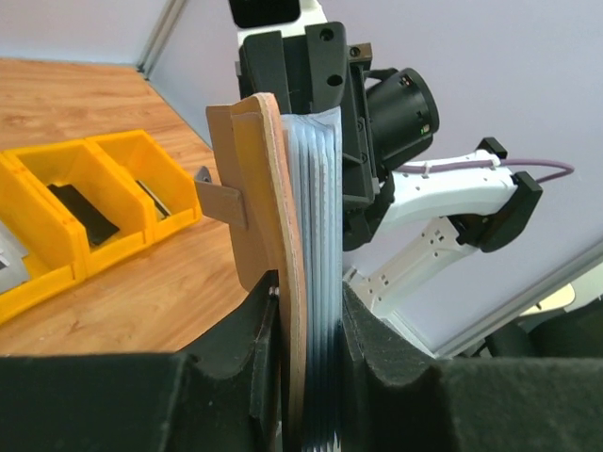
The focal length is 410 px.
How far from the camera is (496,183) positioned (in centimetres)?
43.6

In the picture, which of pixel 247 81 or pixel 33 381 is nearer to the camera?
pixel 33 381

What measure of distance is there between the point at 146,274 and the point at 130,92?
1.614 ft

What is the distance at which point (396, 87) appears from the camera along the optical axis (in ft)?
0.984

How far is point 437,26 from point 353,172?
2.230 feet

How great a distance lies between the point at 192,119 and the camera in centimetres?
105.0

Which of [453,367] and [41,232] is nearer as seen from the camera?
[453,367]

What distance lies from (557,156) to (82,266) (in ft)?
2.610

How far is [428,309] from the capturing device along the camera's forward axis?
0.931 m

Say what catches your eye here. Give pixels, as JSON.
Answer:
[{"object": "card holder", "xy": [258, 178]}]

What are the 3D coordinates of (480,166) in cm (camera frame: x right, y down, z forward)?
(19.8, -6.6, 44.5)

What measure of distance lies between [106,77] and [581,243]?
40.52 inches

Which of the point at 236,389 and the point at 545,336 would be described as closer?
the point at 236,389

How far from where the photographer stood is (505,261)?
32.54 inches

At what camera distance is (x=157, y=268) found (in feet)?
2.071

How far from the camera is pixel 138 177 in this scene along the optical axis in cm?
72.6

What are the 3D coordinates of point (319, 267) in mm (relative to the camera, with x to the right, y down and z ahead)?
(5, 11, 103)

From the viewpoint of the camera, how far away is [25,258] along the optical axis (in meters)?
0.509
